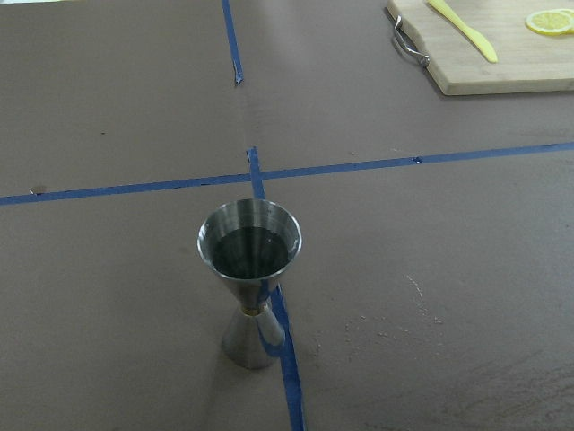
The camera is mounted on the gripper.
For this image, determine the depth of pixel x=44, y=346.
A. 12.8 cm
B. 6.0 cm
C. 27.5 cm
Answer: C
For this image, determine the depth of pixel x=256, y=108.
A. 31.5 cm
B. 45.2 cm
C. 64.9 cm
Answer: B
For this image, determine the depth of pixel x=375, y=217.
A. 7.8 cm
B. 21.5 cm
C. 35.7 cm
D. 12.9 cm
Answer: C
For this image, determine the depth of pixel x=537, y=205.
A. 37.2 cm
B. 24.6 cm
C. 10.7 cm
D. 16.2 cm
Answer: A
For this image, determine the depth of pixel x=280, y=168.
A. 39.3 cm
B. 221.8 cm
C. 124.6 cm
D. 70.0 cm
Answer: A
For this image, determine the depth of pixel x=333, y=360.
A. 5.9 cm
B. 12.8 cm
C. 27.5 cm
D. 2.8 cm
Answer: C
